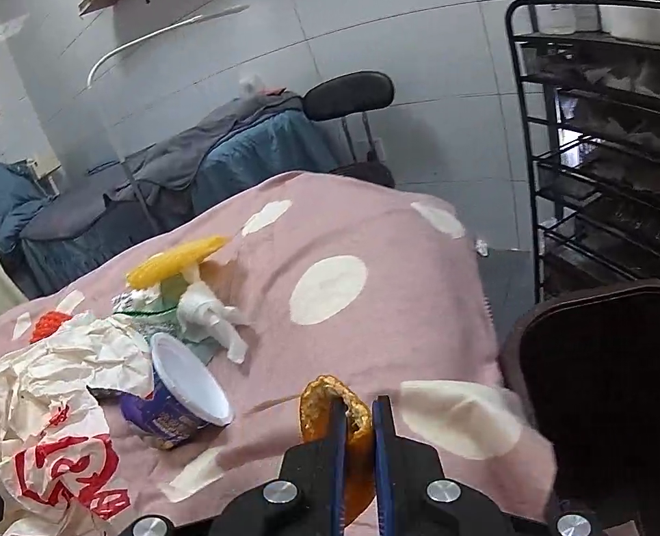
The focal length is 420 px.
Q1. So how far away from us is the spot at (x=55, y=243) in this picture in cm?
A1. 153.9 cm

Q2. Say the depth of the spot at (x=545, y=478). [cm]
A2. 16.8 cm

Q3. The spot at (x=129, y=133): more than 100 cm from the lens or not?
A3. Yes

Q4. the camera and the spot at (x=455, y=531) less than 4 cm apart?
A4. No

